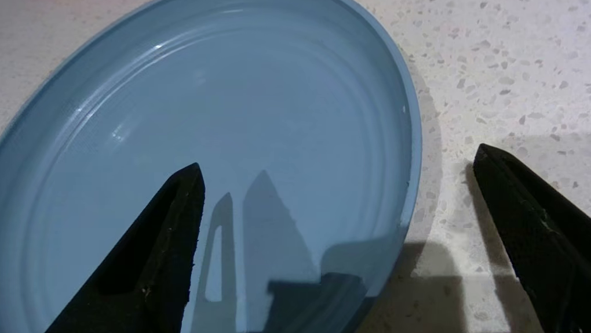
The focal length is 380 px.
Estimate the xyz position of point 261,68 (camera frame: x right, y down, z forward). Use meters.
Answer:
(-0.017, -0.051, 0.200)

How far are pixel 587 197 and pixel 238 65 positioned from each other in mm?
169

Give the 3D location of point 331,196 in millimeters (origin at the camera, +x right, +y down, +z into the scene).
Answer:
(15, 13, 155)

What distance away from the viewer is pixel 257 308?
5.81 inches

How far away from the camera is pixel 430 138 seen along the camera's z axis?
0.16m

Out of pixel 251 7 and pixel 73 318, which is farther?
pixel 251 7

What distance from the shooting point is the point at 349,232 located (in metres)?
0.14

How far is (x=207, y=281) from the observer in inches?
6.34

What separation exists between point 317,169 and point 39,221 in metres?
0.15

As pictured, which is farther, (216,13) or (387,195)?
(216,13)

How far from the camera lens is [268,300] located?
0.15 meters

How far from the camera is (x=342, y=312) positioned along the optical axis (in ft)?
0.41

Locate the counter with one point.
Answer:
[558, 55]

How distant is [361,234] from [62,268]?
0.481 ft

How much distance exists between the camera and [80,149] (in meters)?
0.22

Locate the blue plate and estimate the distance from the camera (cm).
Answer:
(194,143), 19.6 cm

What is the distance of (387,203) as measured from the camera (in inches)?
5.52

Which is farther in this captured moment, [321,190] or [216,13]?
[216,13]

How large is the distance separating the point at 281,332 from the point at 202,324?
0.115ft
